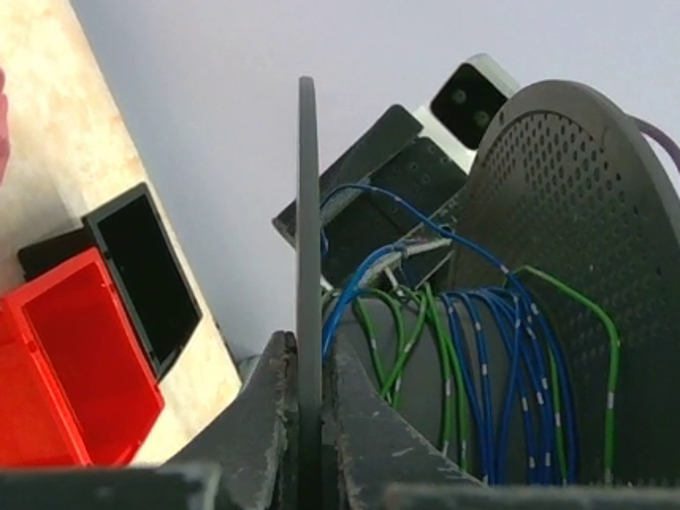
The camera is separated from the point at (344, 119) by 84.4 centimetres.
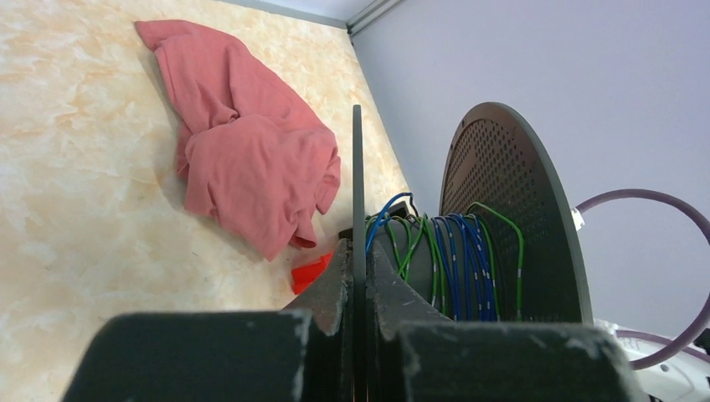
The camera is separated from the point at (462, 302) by 16.0 centimetres.
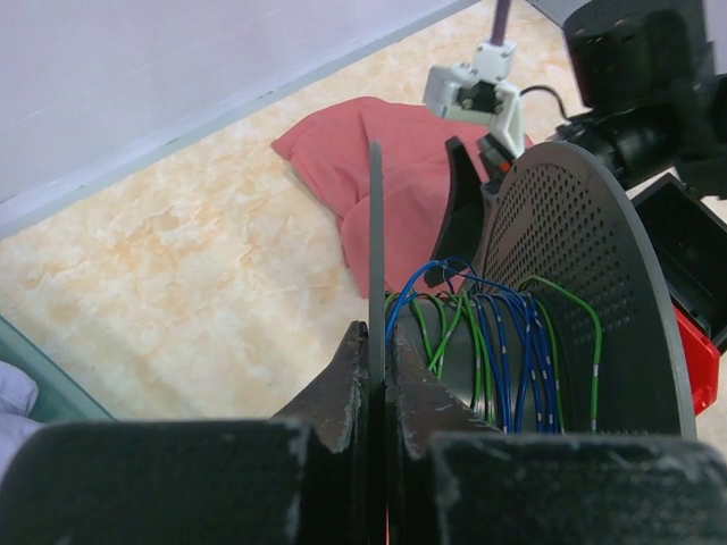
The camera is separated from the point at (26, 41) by 44.7 centimetres.
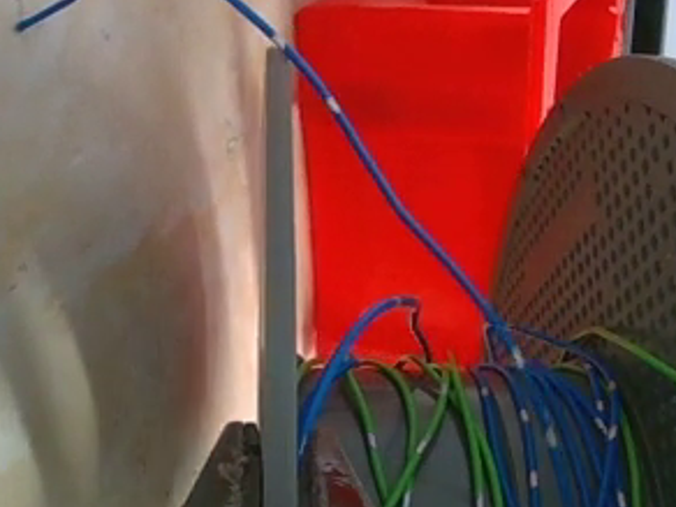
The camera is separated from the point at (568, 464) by 16.3 centimetres.
